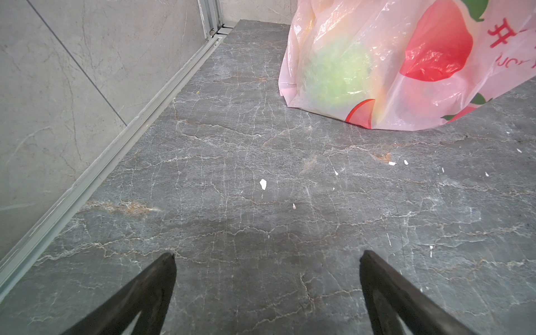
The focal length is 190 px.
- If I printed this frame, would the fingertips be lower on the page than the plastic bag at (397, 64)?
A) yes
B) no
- A) yes
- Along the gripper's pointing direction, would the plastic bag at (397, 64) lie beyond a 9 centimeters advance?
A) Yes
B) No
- A) Yes
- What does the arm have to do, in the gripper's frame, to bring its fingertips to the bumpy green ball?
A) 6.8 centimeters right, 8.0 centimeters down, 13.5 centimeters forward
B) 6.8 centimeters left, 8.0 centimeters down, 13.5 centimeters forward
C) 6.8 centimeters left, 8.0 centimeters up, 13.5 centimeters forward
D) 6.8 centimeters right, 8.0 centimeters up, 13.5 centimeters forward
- D) 6.8 centimeters right, 8.0 centimeters up, 13.5 centimeters forward
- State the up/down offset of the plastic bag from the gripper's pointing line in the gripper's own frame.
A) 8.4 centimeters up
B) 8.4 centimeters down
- A) 8.4 centimeters up
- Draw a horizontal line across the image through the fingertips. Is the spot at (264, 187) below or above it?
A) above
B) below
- A) above
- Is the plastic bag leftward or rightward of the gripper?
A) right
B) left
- A) right
